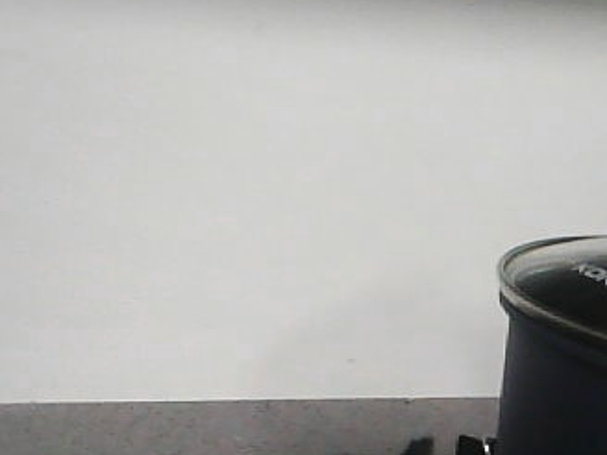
Please report the distance between the lens and the surface at (552, 400). Tell me briefly. Somewhere near 29 centimetres.
Depth to the surface at (163, 420), please. Tell me briefly. Somewhere near 54 centimetres.
Are the camera and the surface at (86, 76) separated by more than 30 centimetres? (yes/no) Yes.
Give me the depth of the surface at (537, 26). Tell me briefly. Somewhere near 54 centimetres.
Estimate the distance between the camera and the surface at (189, 10). Tell me briefly. Roughly 52 centimetres from the viewpoint.
Give me the range from the camera to the surface at (145, 239). Answer in a sentence. It's about 55 centimetres away.
how far away is the surface at (248, 110) from the camera in this shot
Tell me briefly. 53 centimetres.
